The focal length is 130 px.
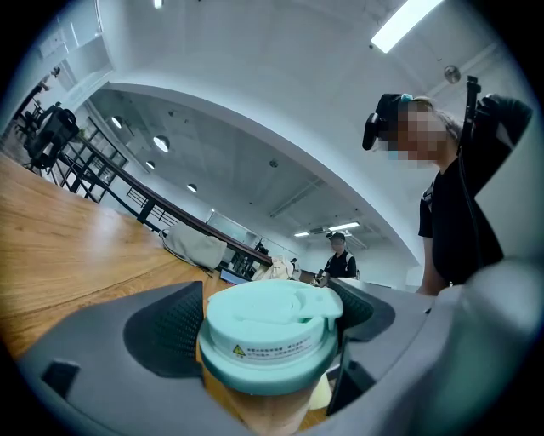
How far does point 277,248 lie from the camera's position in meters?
5.515

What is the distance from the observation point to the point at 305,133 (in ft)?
4.547

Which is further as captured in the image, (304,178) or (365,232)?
(365,232)

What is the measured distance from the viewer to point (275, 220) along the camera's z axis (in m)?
5.814

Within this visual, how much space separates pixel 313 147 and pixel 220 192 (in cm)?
476.1

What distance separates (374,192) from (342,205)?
1.967m

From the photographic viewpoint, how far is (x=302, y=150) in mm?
1282

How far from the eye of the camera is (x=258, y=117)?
1.212 metres

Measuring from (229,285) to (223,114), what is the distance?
169.7 cm

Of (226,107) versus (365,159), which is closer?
(226,107)

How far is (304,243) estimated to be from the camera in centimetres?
602.7

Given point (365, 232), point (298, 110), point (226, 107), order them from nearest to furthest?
point (226, 107)
point (298, 110)
point (365, 232)

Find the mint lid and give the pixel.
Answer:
[270, 318]

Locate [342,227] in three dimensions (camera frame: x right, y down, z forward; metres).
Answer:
(2.222, 0.271, 3.625)

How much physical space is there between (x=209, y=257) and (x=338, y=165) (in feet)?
5.494

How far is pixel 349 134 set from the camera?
1740mm

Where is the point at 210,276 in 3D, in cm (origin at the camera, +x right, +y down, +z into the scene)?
(-30.0, 29.2, 58.8)

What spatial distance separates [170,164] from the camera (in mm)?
4709
